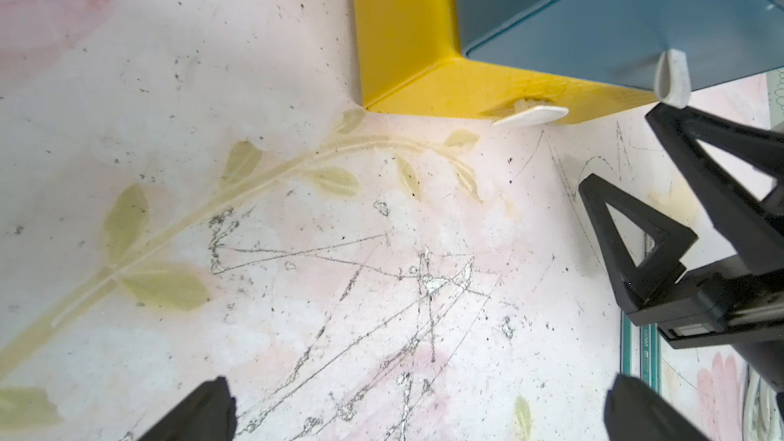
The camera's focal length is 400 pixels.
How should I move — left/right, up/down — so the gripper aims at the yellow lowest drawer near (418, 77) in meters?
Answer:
Left 0.001 m and up 0.048 m.
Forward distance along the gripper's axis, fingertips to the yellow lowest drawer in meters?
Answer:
0.101 m.
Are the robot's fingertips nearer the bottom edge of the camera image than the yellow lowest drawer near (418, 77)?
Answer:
Yes.
